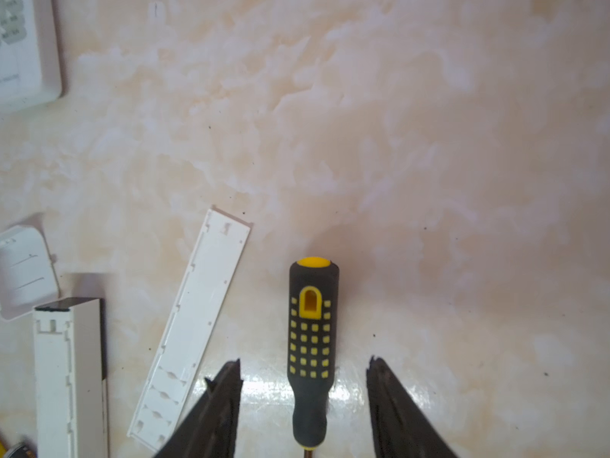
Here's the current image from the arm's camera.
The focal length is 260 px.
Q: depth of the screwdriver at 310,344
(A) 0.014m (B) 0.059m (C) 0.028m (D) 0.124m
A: D
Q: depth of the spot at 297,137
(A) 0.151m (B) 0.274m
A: A
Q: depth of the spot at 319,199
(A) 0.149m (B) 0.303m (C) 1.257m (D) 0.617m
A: A
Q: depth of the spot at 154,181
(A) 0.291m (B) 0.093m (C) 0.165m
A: C
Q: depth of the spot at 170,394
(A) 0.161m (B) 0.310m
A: A
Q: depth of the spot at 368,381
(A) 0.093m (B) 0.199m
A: A
